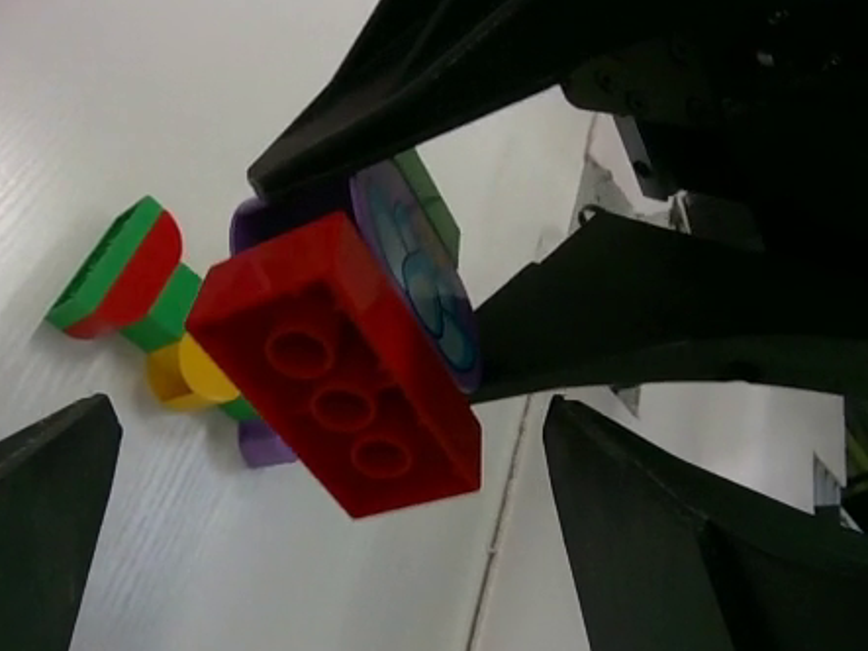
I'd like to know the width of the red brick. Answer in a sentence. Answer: The breadth of the red brick is about 3.7 centimeters.
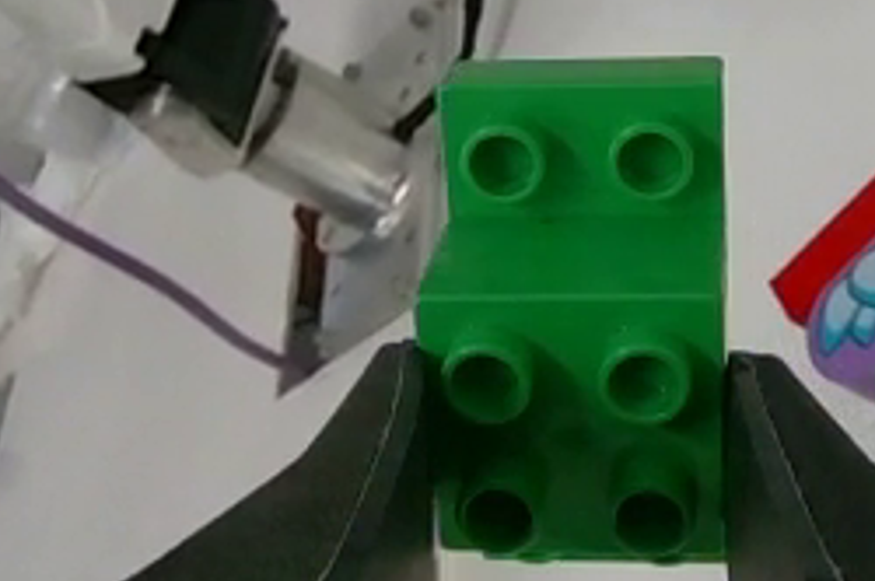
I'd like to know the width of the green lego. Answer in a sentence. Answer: The breadth of the green lego is about 3.0 centimeters.
